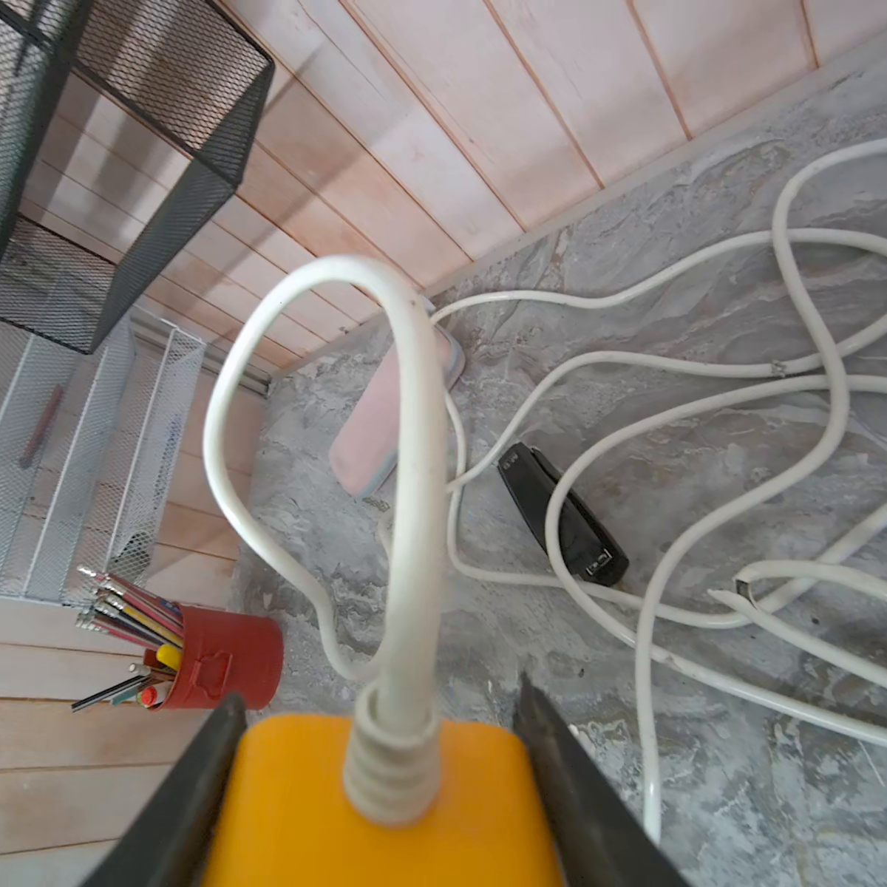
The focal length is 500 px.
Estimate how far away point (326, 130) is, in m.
0.431
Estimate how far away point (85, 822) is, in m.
0.577
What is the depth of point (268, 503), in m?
0.676
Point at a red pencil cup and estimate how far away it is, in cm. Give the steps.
Location: (233, 657)
Edges: (182, 657), (281, 672)
Size in the image = sqrt((281 - 182)**2 + (672 - 657)**2) = 100 px
True size ~ 10.6 cm
Depth = focal length * true size / size in the image = 500 * 10.6 / 100 = 53.0 cm
